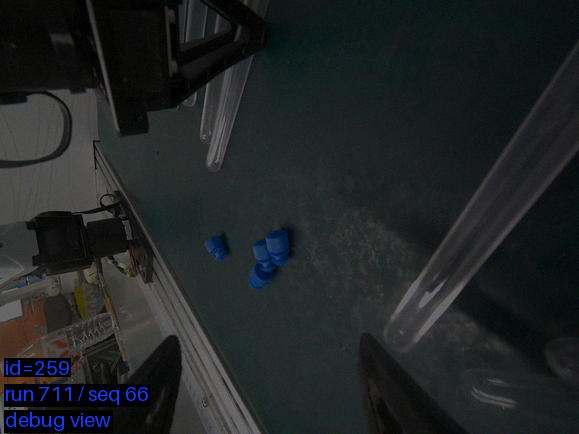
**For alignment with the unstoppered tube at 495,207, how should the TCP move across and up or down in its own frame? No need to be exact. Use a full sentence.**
You point straight at the unstoppered tube at 495,207 after moving 3 inches right and 2 inches up.

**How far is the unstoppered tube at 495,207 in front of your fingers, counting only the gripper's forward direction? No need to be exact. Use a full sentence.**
Ignoring sideways offset, the unstoppered tube at 495,207 is ahead of the fingertips along the approach axis by 1 inch.

